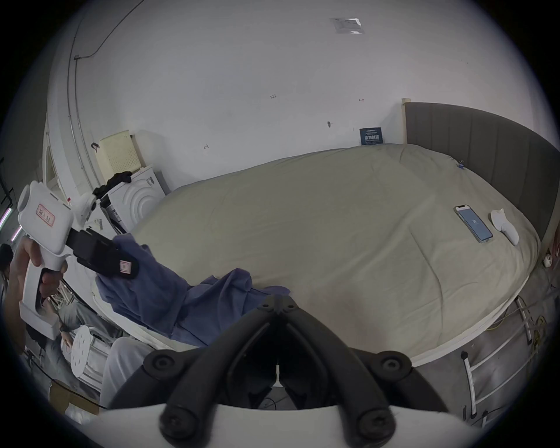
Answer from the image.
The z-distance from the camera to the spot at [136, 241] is 0.66 m.
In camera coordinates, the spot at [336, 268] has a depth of 0.30 m.
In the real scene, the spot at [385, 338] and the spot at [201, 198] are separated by 0.95 m, point to point.
